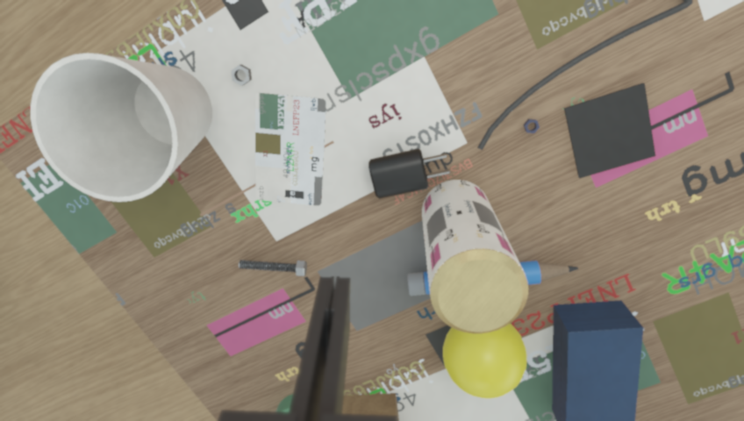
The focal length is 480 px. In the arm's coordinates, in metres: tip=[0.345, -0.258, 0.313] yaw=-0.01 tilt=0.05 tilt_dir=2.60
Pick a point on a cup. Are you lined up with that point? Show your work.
Cup: pixel (118, 123)
Spot straight below the gripper: (378, 130)
Error right in the image ≈ -0.189 m
Error up in the image ≈ 0.003 m
Image right, in the arm's axes = (cos(yaw), sin(yaw)) = (cos(-0.01), sin(-0.01)) = (1.000, -0.010)
Image up, in the arm's axes = (-sin(yaw), cos(yaw)) = (0.010, 1.000)
Move = error right × image right + error up × image up = -0.189 × (1.000, -0.010) + 0.003 × (0.010, 1.000) = (-0.189, 0.005) m
Target = tip + move = (0.345, -0.258) + (-0.189, 0.005) = (0.156, -0.253) m
Length of the move = √((-0.189)² + 0.005²) = 0.189 m
Lined up (within 0.02 m)? 0.189 ≥ 0.02, so no
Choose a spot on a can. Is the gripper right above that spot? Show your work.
Can: pixel (470, 260)
Spot straight below the gripper: (378, 130)
Error right in the image ≈ 0.056 m
Error up in the image ≈ -0.040 m
Image right, in the arm's axes = (cos(yaw), sin(yaw)) = (cos(-0.01), sin(-0.01)) = (1.000, -0.010)
Image up, in the arm's axes = (-sin(yaw), cos(yaw)) = (0.010, 1.000)
Move = error right × image right + error up × image up = 0.056 × (1.000, -0.010) + (-0.040) × (0.010, 1.000) = (0.056, -0.041) m
Target = tip + move = (0.345, -0.258) + (0.056, -0.041) = (0.401, -0.299) m
Length of the move = √(0.056² + (-0.041)²) = 0.069 m
Lined up (within 0.02 m)? 0.069 ≥ 0.02, so no
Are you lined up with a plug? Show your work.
Plug: pixel (401, 173)
Spot straight below the gripper: (378, 130)
Error right in the image ≈ 0.018 m
Error up in the image ≈ -0.027 m
Image right, in the arm's axes = (cos(yaw), sin(yaw)) = (cos(-0.01), sin(-0.01)) = (1.000, -0.010)
Image up, in the arm's axes = (-sin(yaw), cos(yaw)) = (0.010, 1.000)
Move = error right × image right + error up × image up = 0.018 × (1.000, -0.010) + (-0.027) × (0.010, 1.000) = (0.018, -0.027) m
Target = tip + move = (0.345, -0.258) + (0.018, -0.027) = (0.363, -0.285) m
Length of the move = √(0.018² + (-0.027)²) = 0.032 m
Lined up (within 0.02 m)? 0.032 ≥ 0.02, so no
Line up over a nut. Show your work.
Nut: pixel (237, 78)
Spot straight below the gripper: (378, 130)
Error right in the image ≈ -0.106 m
Error up in the image ≈ 0.036 m
Image right, in the arm's axes = (cos(yaw), sin(yaw)) = (cos(-0.01), sin(-0.01)) = (1.000, -0.010)
Image up, in the arm's axes = (-sin(yaw), cos(yaw)) = (0.010, 1.000)
Move = error right × image right + error up × image up = -0.106 × (1.000, -0.010) + 0.036 × (0.010, 1.000) = (-0.106, 0.037) m
Target = tip + move = (0.345, -0.258) + (-0.106, 0.037) = (0.239, -0.221) m
Length of the move = √((-0.106)² + 0.037²) = 0.112 m
Lined up before moving (within 0.02 m)? 0.112 ≥ 0.02, so no
